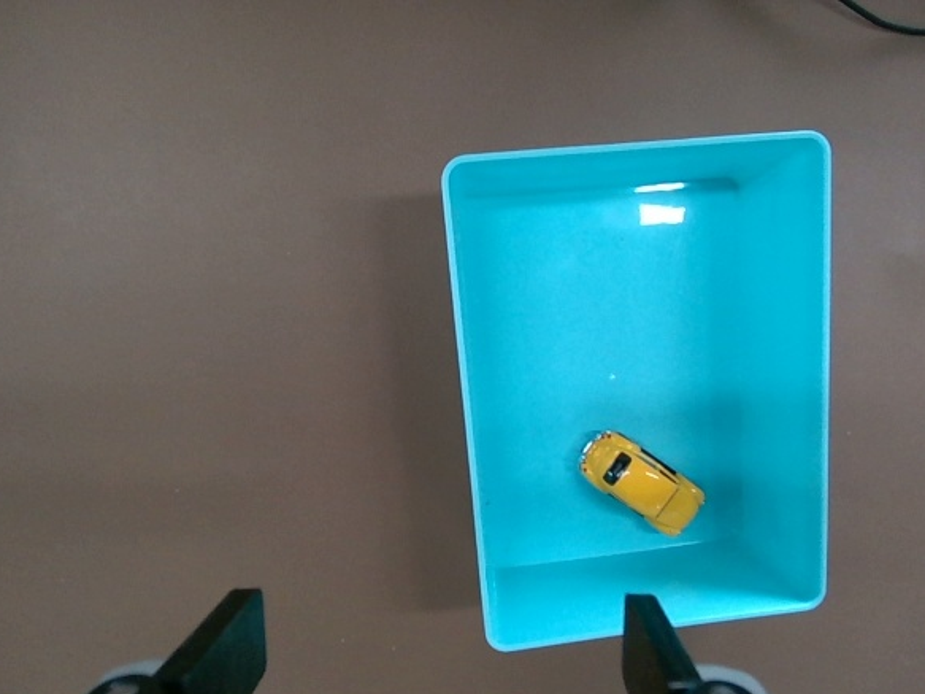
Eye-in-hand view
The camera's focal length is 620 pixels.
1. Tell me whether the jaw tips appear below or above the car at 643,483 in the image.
below
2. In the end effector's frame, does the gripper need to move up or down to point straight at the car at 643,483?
down
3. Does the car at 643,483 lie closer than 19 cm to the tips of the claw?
no
